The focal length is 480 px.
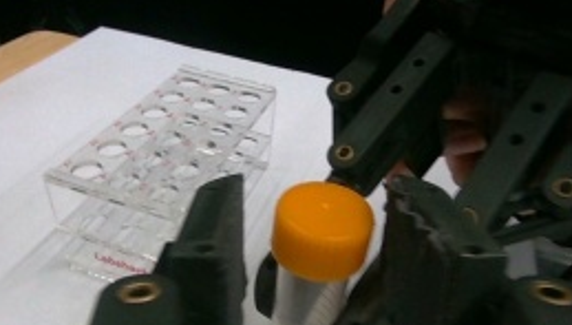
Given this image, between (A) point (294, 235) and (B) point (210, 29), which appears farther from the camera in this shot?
(B) point (210, 29)

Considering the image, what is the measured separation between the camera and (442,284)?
0.239 feet

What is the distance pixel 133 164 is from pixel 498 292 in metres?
0.23

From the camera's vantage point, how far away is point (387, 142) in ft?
0.46

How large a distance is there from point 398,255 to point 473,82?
83 millimetres

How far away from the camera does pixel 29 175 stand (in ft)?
1.18

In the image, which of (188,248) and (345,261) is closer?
(188,248)

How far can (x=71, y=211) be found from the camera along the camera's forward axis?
1.092 feet

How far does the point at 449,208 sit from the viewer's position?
8.6 cm

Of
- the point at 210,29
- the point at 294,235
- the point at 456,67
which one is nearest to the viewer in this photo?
the point at 294,235

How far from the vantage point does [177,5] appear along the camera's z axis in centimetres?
115.7

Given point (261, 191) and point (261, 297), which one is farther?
point (261, 191)

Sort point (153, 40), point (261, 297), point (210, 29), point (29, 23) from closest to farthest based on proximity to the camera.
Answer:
point (261, 297) → point (153, 40) → point (210, 29) → point (29, 23)

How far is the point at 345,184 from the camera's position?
5.48 inches

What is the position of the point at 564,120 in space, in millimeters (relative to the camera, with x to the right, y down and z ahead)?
(71, -10, 125)

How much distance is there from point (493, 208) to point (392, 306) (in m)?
0.03

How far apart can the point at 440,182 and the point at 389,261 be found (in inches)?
12.40

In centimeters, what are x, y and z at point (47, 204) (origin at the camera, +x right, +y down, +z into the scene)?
(-17.0, 3.0, 33.6)

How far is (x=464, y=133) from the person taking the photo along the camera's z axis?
177 millimetres

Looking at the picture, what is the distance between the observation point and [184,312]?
74 millimetres

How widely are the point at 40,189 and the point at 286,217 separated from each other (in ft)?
1.01

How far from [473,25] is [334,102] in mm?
44

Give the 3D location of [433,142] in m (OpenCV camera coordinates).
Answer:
(0.052, -0.007, 0.172)
